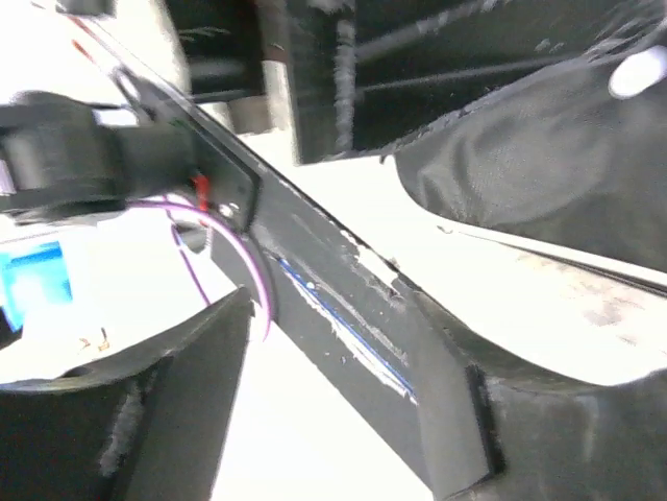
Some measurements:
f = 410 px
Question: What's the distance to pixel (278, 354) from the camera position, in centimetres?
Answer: approx. 35.4 cm

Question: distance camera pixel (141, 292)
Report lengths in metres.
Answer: approx. 0.560 m

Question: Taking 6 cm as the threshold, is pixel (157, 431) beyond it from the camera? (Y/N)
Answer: Y

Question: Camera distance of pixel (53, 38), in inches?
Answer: approx. 19.4 in

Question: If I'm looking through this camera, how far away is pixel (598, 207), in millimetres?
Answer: approx. 138 mm

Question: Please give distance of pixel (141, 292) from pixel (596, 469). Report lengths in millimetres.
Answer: approx. 600 mm

